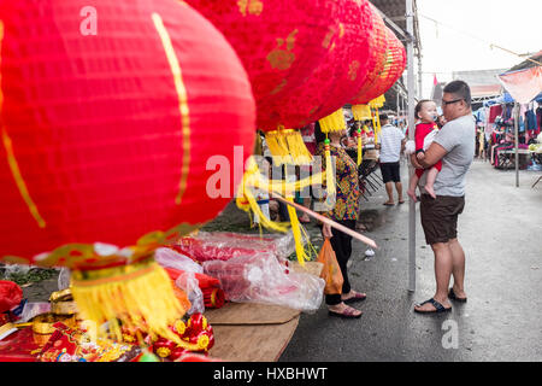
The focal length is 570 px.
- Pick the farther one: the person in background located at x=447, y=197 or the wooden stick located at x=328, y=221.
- The farther one is the person in background.
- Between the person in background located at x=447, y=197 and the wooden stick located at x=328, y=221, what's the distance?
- It's about 246 cm.
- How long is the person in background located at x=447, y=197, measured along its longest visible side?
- Estimated 144 cm.
